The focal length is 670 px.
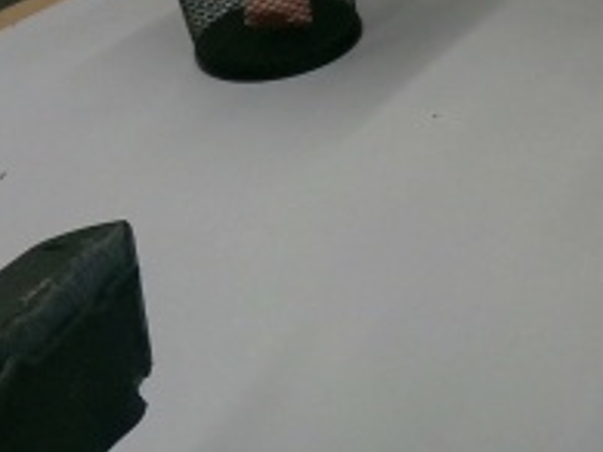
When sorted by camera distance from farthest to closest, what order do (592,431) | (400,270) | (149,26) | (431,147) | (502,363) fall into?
(149,26) > (431,147) > (400,270) > (502,363) > (592,431)

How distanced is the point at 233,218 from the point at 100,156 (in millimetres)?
82

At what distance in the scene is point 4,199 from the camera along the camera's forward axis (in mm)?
284

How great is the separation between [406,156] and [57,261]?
18.1cm

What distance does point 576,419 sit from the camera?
0.496ft

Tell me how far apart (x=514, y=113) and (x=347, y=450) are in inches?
6.27

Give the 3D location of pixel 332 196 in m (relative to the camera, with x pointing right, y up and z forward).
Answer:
(0.012, 0.010, 0.242)

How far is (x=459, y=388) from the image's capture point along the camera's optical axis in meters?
0.17

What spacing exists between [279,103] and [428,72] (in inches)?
2.63

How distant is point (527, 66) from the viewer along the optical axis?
0.29m

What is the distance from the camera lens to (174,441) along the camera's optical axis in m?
0.17

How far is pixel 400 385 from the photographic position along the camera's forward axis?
17.1cm

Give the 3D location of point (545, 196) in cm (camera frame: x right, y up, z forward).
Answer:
(8.2, 1.0, 21.8)

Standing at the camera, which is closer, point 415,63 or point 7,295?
point 7,295

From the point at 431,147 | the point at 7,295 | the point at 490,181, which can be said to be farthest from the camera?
the point at 431,147

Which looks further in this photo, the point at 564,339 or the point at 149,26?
the point at 149,26

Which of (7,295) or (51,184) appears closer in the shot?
(7,295)

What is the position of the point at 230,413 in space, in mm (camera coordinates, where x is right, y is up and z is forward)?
(-18, -49, 177)

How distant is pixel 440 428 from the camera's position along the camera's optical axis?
6.24 inches

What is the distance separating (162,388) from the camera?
0.19 m

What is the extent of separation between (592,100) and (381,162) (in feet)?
0.29

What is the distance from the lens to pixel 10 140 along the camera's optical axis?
1.056 feet

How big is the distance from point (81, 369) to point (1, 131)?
0.905 feet
